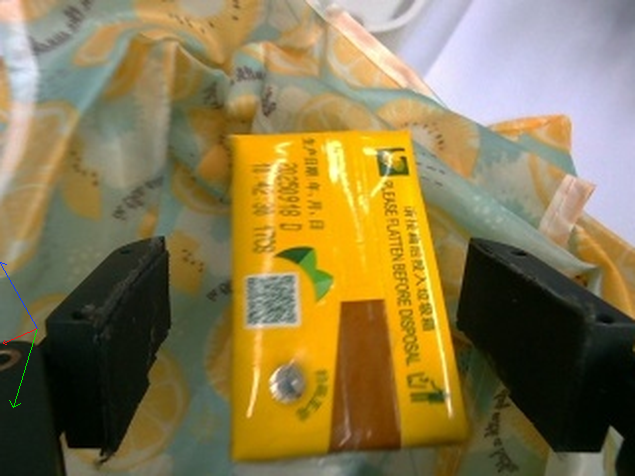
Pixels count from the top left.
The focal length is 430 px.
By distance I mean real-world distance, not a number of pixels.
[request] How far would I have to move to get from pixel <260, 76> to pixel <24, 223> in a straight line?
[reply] Just about 0.10 metres.
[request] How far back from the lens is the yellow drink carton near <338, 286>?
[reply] 0.08 metres or so.
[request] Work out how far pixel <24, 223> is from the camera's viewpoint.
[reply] 0.09 metres, roughly.
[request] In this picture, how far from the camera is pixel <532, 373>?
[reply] Depth: 0.08 metres.
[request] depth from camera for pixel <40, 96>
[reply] 0.11 metres, roughly.
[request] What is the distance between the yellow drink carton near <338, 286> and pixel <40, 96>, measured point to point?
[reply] That's roughly 0.10 metres.
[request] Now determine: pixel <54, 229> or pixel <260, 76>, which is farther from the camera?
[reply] Pixel <260, 76>.
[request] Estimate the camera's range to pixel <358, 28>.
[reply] Estimated at 0.17 metres.
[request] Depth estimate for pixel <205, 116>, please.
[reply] Somewhere near 0.17 metres.
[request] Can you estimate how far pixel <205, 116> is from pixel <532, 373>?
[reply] My estimate is 0.14 metres.
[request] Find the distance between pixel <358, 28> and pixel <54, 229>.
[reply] Somewhere around 0.13 metres.
